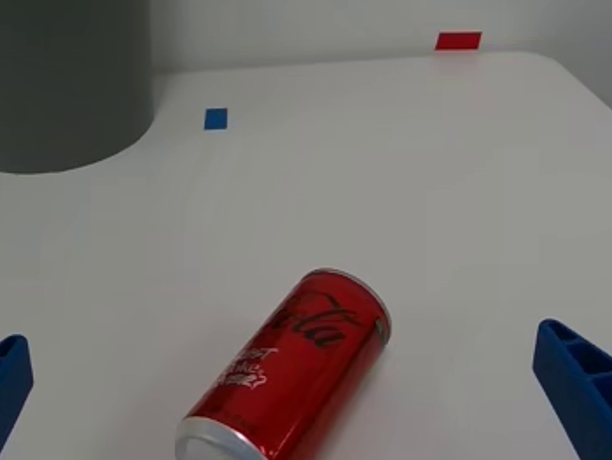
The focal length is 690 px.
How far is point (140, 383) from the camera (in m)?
0.340
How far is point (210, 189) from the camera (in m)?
0.490
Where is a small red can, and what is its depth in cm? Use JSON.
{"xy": [259, 431], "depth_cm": 25.7}
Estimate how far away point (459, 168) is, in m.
0.505
